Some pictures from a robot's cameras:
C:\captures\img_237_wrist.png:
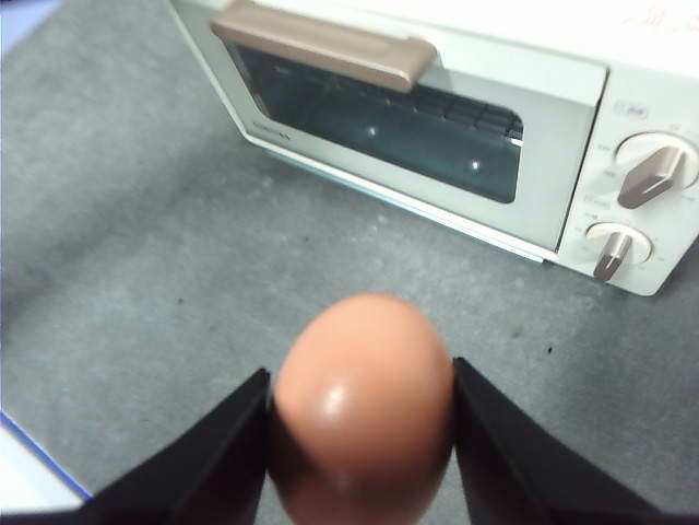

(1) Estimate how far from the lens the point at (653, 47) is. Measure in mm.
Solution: I'd say 197mm.
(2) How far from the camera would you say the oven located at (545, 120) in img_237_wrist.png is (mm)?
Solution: Looks like 249mm.
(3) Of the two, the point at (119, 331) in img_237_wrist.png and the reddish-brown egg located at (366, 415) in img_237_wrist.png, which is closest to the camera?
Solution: The nearer one is the reddish-brown egg located at (366, 415) in img_237_wrist.png.
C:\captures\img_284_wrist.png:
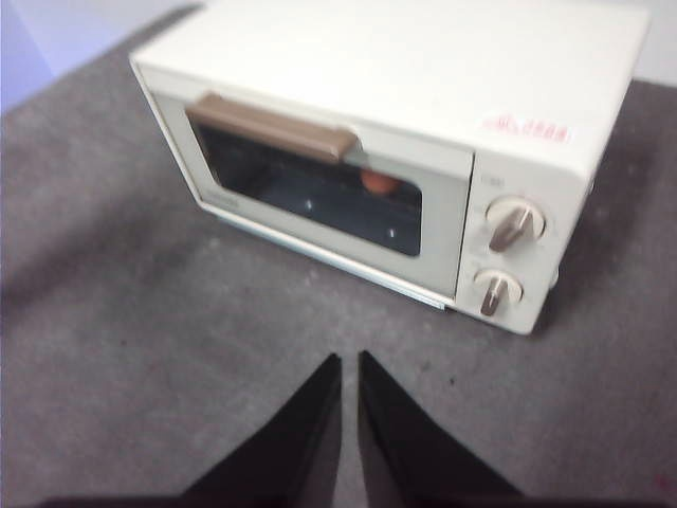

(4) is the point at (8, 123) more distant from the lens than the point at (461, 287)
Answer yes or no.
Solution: yes
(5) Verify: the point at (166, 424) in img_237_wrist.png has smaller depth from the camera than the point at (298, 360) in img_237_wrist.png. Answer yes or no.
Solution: no
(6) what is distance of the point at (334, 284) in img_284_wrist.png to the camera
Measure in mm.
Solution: It's roughly 478mm from the lens.
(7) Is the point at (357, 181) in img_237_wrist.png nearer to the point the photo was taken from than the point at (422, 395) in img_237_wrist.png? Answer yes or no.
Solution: no
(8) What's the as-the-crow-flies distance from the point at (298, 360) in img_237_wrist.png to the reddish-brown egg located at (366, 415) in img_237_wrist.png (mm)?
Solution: About 22mm apart.
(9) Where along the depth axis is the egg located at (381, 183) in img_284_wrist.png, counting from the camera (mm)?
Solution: Approximately 365mm.
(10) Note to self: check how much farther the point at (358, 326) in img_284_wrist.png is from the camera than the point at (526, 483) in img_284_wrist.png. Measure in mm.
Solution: Approximately 97mm.
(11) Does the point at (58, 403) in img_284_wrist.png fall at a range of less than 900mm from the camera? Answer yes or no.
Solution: yes
